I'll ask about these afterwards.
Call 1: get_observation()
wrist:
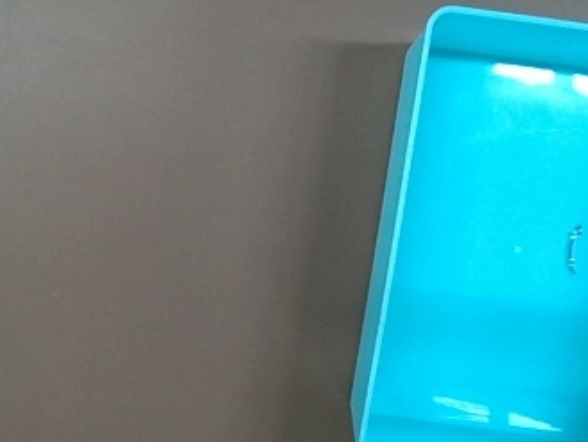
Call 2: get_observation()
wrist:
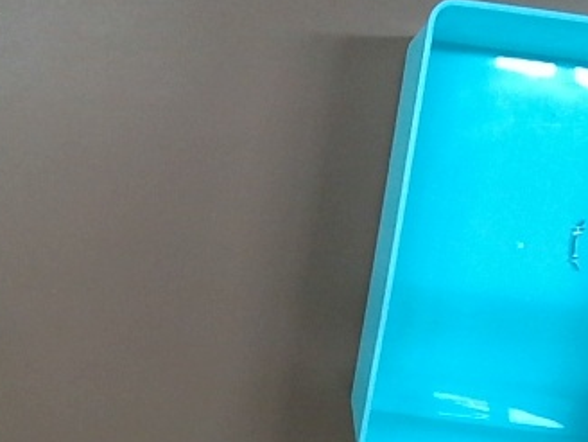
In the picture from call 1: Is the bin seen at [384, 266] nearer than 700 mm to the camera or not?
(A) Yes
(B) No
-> A
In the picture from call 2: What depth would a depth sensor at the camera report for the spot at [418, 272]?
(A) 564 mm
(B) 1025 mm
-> A
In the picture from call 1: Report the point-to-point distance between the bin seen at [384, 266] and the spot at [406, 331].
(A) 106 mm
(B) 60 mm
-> A
